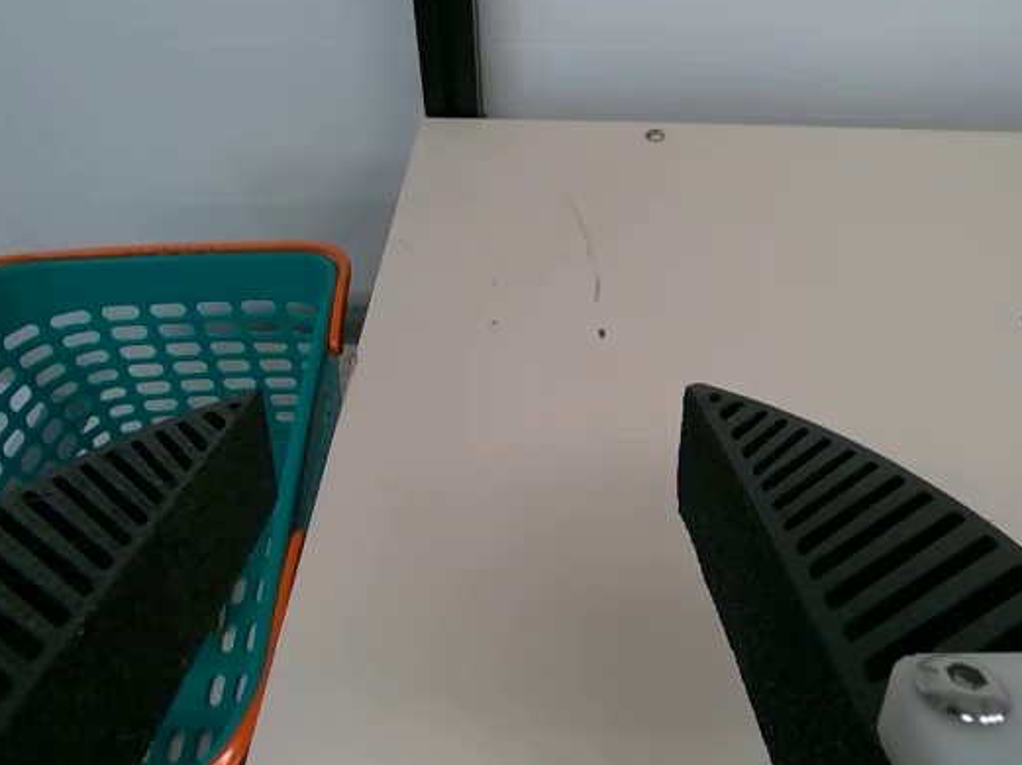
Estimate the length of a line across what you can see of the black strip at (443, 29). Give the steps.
Physical size ≈ 3.9 cm
Edges: (417, 31), (475, 27)
Size in pixels = sqrt((475 - 417)^2 + (31 - 27)^2) = 58 px
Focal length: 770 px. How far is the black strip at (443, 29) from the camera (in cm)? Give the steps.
Distance from the camera = focal length * physical size / size in pixels = 770 * 3.9 / 58 = 51.8 cm
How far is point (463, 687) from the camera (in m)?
0.284
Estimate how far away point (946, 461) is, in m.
0.347
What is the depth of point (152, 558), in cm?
9.4
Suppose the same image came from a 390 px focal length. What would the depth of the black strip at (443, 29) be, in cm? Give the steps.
Distance from the camera = focal length * physical size / size in pixels = 390 * 3.9 / 58 = 26.2 cm
